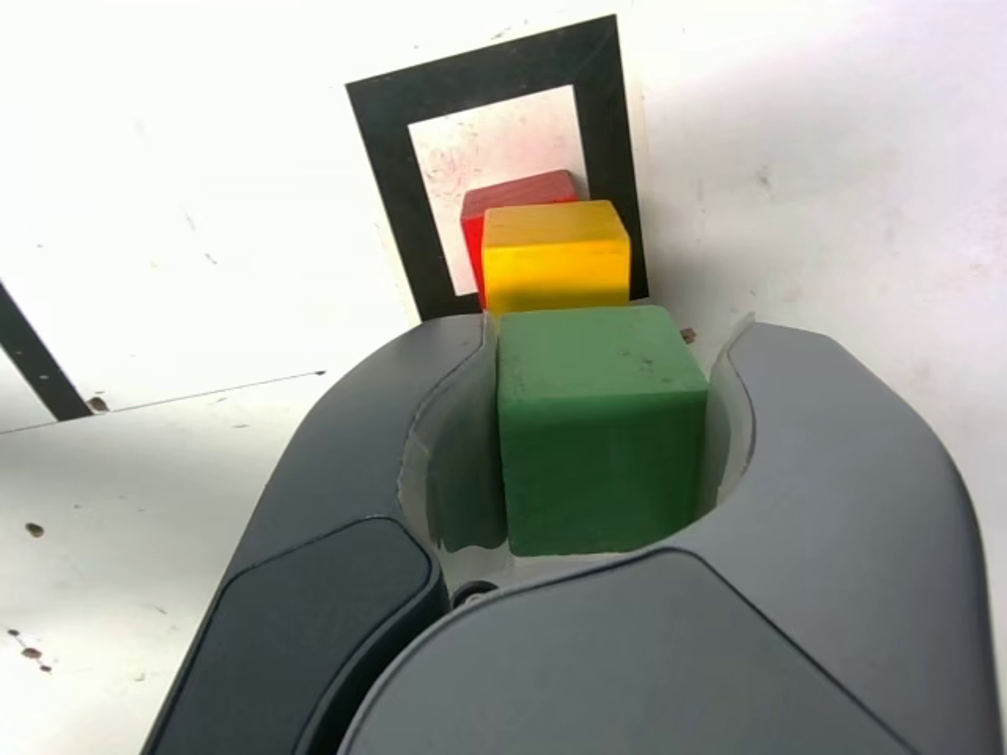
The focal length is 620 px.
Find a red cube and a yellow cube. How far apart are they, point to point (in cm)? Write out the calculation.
Red cube: pixel (551, 187), depth: about 21.8 cm
Yellow cube: pixel (551, 255), depth: about 17.0 cm
Difference in the image plane: about 3.4 cm
Depth difference = 21.8 - 17.0 = 4.8 cm
Straight-line distance = sqrt(difference in the image plane^2 + depth difference^2) = sqrt(3.4^2 + 4.8^2) = 5.9 cm
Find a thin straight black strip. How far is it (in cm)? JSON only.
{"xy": [22, 345], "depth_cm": 27.5}
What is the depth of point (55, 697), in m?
0.415
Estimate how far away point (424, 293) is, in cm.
26.0
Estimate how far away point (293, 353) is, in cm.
27.6
